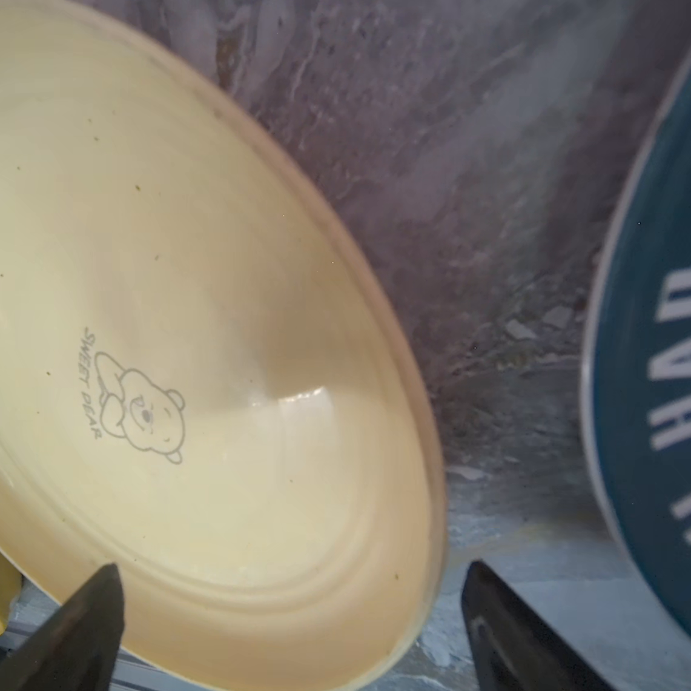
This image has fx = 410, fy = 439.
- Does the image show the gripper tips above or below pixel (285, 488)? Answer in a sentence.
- The gripper tips appear below pixel (285, 488) in the image.
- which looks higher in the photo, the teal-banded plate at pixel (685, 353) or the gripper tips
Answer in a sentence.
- The teal-banded plate at pixel (685, 353) is higher in the photo.
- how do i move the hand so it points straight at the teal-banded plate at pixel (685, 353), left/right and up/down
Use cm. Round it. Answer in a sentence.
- Move the gripper 7 cm to the right and 6 cm up.
